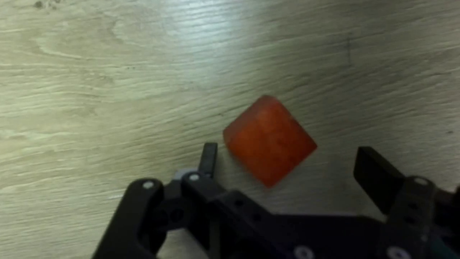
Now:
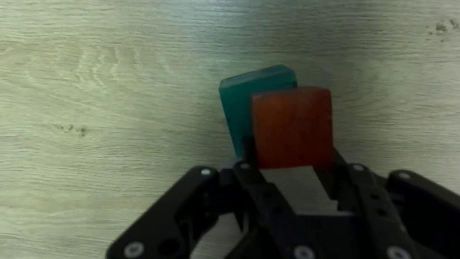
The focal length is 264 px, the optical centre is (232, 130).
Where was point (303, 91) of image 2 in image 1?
moved
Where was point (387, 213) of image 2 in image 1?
on the gripper
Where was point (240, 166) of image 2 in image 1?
on the gripper
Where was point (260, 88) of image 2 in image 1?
moved
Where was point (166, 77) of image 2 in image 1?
hidden
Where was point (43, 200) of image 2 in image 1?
out of view
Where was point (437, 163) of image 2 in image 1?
out of view
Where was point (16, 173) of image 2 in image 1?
out of view
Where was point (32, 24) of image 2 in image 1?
hidden
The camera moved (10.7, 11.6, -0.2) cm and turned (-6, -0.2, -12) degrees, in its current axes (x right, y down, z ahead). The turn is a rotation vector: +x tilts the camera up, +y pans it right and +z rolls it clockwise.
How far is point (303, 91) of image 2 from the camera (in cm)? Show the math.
Same point in image 1: it moved, so can't triangulate
Depth ≈ 13.2 cm
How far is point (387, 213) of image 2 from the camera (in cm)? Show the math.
Same point in image 1: it moves with the camera, so can't triangulate
Depth ≈ 8.8 cm
